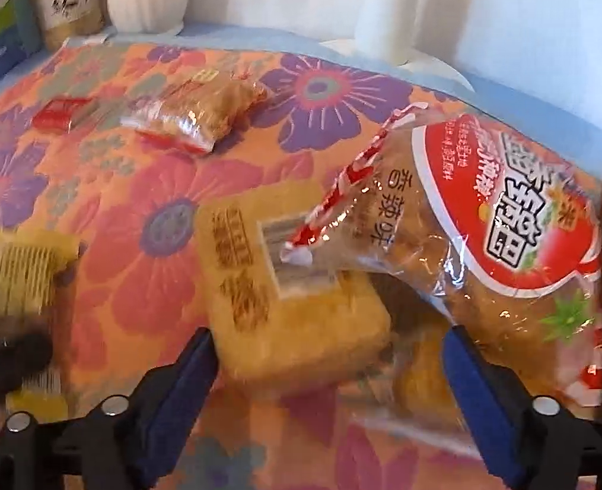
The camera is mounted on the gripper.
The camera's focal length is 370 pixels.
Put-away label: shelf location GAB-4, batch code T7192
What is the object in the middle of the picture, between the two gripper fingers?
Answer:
It is a yellowish packaged item with dark printed characters and a pale label, possibly a wrapped bread or cake.
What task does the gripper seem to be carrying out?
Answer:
It seems to be reaching to pick up one of the packaged snacks from the cloth.
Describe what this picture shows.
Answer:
A gripper with two dark fingers reaches over several packaged snacks lying on a colourful floral cloth.
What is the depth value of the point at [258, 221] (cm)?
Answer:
14.1 cm
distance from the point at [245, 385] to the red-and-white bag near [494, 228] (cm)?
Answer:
9.1 cm
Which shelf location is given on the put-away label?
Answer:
The shelf location is GAB-4.
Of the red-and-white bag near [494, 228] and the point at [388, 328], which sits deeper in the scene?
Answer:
The point at [388, 328]
